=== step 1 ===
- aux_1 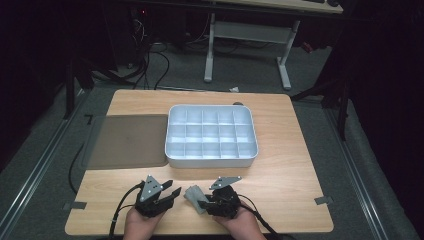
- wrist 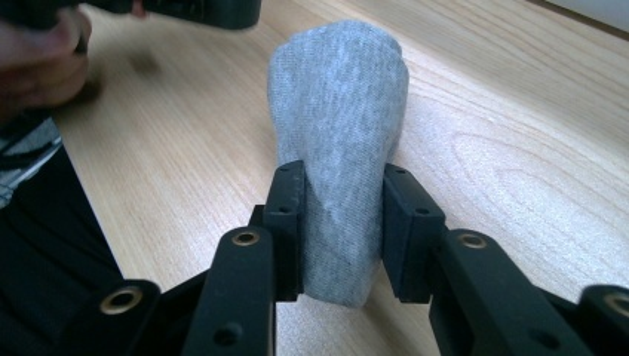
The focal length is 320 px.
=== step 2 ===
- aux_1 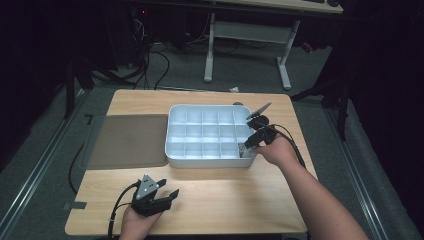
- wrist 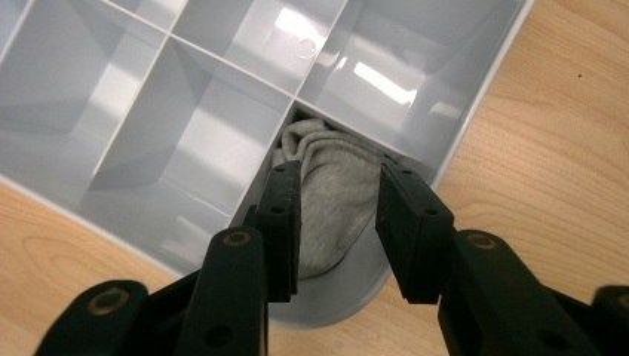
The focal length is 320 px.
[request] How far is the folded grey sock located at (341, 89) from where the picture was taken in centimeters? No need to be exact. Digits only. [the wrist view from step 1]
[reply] 8
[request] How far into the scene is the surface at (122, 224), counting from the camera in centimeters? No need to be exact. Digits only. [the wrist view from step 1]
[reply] 15
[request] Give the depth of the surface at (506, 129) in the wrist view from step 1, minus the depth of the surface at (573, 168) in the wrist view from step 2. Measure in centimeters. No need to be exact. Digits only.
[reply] -7
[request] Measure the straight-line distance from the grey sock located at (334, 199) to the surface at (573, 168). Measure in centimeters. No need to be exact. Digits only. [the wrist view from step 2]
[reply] 15
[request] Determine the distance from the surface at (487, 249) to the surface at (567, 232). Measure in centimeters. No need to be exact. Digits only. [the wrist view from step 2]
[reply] 17
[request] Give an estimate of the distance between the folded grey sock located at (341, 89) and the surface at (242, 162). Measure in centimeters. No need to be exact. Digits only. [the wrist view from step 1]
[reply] 7
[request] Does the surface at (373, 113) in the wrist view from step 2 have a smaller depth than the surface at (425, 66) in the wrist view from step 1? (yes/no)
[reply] no
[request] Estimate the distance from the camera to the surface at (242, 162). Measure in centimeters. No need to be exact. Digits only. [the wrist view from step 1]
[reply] 14
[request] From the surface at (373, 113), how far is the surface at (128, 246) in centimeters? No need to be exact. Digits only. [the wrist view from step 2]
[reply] 14
